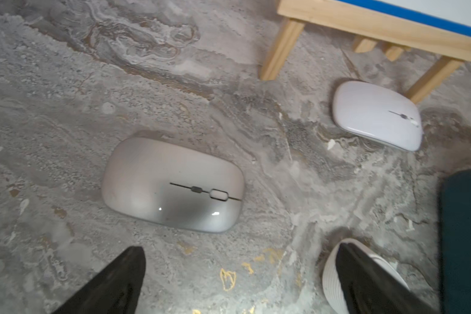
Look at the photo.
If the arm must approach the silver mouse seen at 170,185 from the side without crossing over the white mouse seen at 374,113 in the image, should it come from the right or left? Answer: left
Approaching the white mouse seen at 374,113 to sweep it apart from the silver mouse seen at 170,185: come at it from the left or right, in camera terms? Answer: left
